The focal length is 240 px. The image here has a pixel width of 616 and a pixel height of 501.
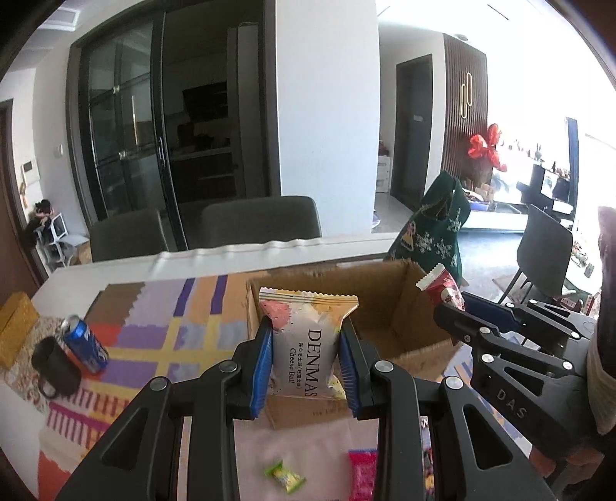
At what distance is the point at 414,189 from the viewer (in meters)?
2.99

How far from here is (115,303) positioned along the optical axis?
451mm

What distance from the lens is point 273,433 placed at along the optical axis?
250mm

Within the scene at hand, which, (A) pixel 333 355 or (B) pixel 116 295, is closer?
(A) pixel 333 355

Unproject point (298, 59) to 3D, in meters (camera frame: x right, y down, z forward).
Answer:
(-0.035, -1.089, 0.926)

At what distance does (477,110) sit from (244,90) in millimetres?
2367

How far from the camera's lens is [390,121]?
9.724 ft

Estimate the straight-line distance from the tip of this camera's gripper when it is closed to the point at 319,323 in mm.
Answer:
29

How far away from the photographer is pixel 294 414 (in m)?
0.22

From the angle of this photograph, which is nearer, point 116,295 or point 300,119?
point 116,295

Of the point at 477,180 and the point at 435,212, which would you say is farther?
the point at 477,180

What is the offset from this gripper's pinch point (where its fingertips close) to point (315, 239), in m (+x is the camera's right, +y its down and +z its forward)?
(0.031, -0.099, 0.558)

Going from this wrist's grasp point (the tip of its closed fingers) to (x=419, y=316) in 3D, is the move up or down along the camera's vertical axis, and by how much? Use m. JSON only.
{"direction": "down", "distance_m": 0.044}

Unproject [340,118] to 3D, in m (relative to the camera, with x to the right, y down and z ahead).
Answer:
(0.201, -0.814, 1.153)

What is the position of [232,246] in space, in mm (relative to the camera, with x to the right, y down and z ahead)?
(-209, -45, 661)

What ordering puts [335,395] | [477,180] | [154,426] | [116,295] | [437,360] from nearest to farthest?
[154,426]
[335,395]
[437,360]
[116,295]
[477,180]

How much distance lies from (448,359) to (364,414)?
0.732 ft

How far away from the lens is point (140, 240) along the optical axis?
0.70 metres

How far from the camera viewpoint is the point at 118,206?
1350 mm

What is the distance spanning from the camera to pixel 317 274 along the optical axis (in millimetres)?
299

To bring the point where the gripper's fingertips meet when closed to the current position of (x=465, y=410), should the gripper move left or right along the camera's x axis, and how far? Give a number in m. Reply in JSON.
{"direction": "right", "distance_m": 0.053}

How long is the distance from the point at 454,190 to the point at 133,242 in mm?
973

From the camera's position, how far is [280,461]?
0.22 m

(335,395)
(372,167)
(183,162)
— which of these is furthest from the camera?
(183,162)

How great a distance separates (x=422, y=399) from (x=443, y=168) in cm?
269.6

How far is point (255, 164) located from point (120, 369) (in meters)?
1.39

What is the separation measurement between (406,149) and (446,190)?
3303mm
